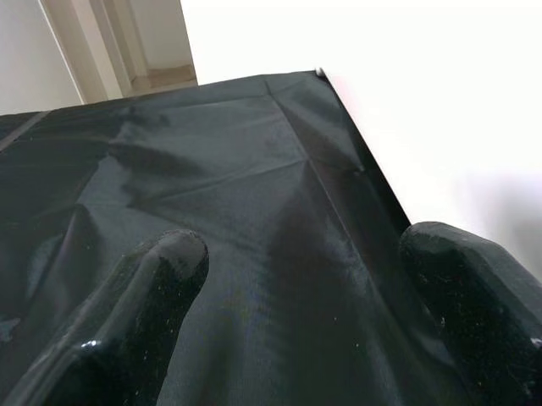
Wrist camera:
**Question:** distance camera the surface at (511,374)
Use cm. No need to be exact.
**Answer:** 6 cm or so.

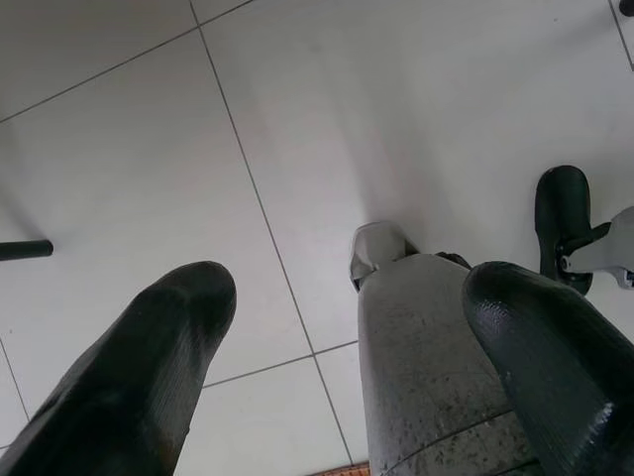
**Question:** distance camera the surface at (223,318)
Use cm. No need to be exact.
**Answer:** 9 cm or so.

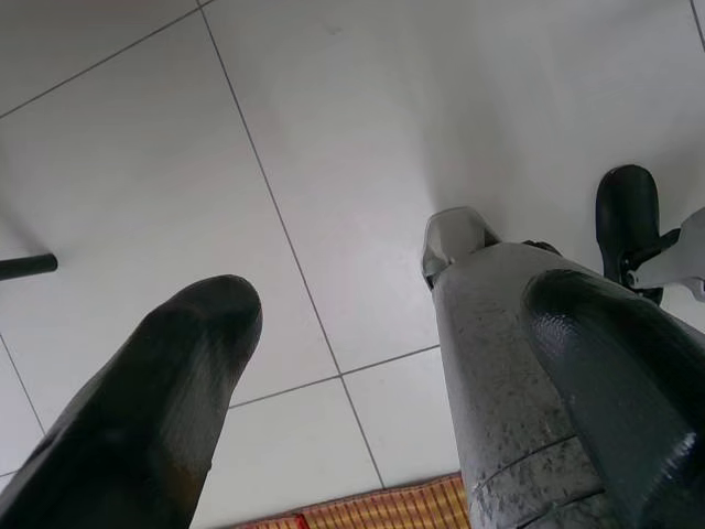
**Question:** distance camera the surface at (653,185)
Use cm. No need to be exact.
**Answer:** 53 cm or so.

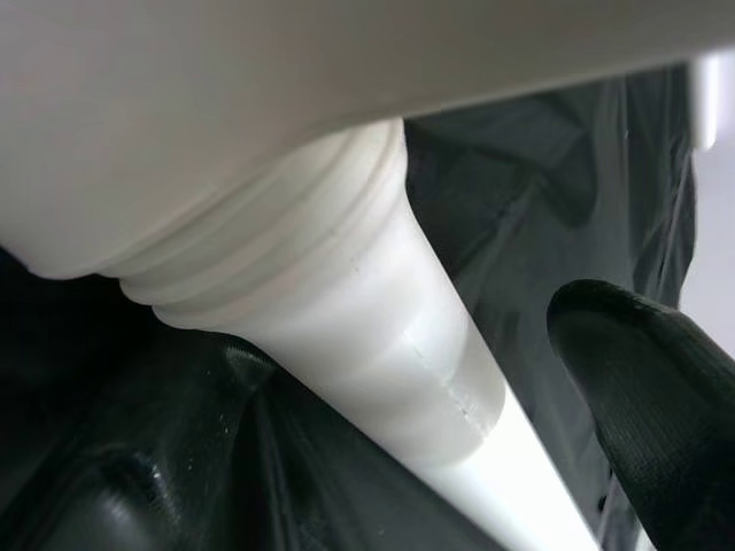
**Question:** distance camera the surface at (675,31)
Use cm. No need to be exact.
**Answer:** 8 cm or so.

